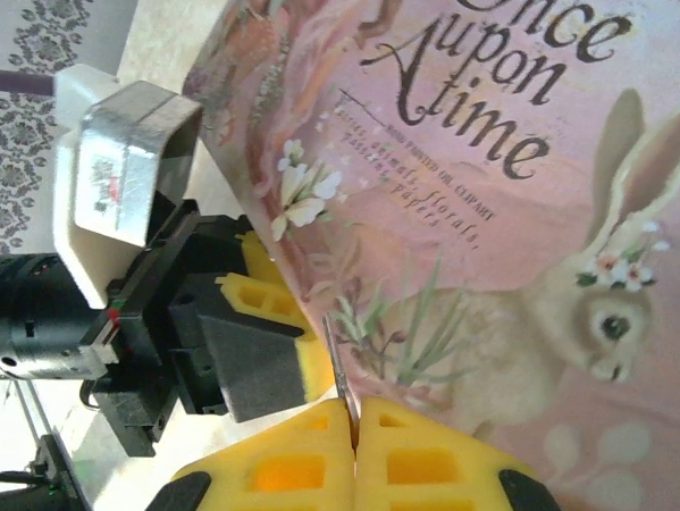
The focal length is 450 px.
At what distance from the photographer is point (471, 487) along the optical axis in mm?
60

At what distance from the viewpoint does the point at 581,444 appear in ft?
0.263

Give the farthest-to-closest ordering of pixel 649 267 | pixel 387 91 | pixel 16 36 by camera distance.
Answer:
1. pixel 16 36
2. pixel 387 91
3. pixel 649 267

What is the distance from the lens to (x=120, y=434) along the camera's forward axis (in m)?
0.164

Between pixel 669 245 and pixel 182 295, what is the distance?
0.476 feet

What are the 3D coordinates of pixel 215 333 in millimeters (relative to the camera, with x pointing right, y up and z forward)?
(-43, -27, 155)

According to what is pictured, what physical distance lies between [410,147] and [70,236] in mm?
113

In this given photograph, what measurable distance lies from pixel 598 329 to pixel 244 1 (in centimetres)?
20.1

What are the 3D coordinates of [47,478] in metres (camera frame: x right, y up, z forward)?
(-0.301, -0.229, 0.460)

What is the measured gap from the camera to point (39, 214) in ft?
2.116

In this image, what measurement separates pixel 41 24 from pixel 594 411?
756mm

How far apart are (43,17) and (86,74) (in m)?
0.591

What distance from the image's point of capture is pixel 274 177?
16.2 cm

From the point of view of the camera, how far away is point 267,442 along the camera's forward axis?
0.239ft

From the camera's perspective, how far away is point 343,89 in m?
0.141

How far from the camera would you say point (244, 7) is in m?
0.203

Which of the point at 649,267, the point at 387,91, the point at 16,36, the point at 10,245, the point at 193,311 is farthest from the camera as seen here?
the point at 10,245

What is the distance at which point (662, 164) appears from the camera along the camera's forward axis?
0.080 metres

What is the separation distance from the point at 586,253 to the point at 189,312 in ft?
0.411

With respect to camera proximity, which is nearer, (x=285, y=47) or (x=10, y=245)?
(x=285, y=47)

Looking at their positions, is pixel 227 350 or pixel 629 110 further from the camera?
pixel 227 350

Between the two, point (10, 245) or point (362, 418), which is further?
point (10, 245)

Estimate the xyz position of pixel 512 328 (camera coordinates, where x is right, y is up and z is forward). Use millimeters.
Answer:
(36, -15, 92)
